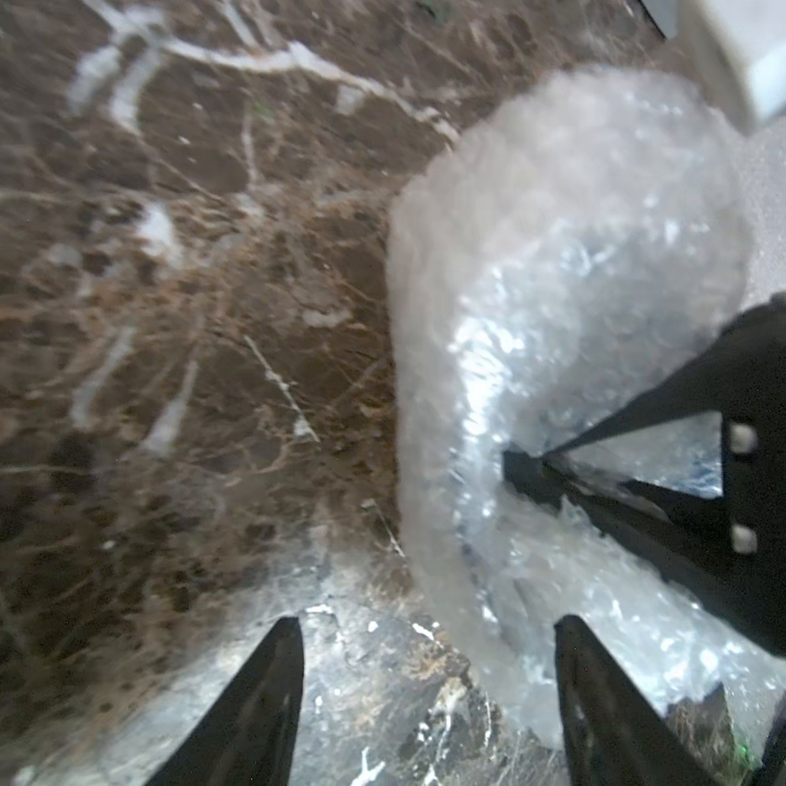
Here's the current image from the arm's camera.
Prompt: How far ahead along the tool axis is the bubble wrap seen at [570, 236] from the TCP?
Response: Still 2.3 cm.

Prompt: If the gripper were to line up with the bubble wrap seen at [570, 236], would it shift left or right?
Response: Confirmed: right.

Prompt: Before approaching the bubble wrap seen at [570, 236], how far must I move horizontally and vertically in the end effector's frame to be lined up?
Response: Move 2.7 cm right and 7.5 cm up.

